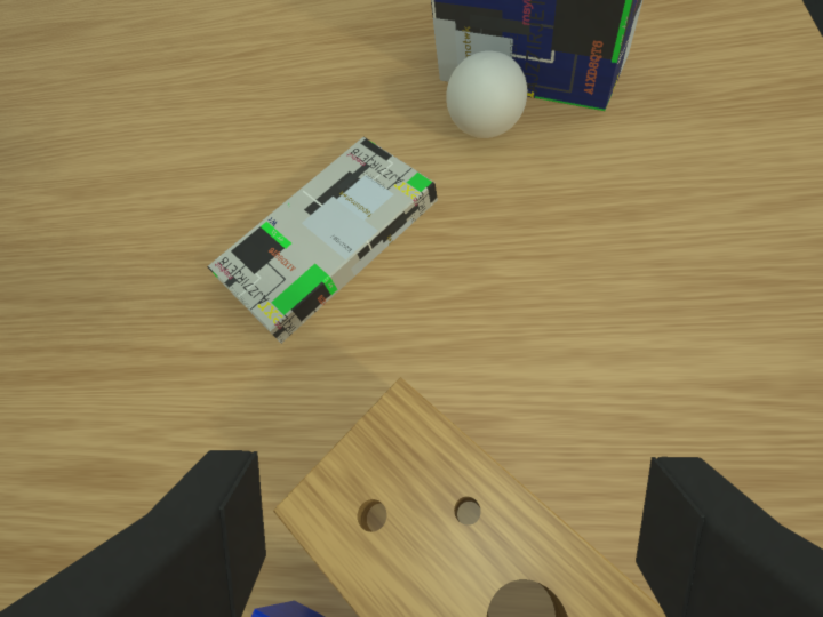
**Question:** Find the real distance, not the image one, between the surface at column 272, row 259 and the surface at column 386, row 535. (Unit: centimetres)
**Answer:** 13.3 centimeters

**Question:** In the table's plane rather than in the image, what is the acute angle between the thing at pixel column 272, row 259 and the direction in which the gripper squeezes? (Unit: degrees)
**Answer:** 46 deg

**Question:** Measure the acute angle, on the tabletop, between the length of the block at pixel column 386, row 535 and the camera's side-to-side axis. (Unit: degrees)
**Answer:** 44 deg

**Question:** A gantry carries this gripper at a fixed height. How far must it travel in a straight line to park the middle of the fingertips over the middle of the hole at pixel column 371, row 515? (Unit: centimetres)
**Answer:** 2.9 centimeters

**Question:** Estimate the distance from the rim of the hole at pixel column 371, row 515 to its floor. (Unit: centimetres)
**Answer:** 1.2 centimeters

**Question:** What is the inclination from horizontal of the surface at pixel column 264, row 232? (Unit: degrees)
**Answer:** 0 deg

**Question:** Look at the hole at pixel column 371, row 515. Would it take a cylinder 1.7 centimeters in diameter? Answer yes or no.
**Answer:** no

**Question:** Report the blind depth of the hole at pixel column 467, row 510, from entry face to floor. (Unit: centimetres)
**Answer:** 1.4 centimeters

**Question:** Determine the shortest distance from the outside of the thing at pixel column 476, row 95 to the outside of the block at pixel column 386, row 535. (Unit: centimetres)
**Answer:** 13.6 centimeters

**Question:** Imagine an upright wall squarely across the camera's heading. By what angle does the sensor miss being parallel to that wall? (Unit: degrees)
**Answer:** 61 deg

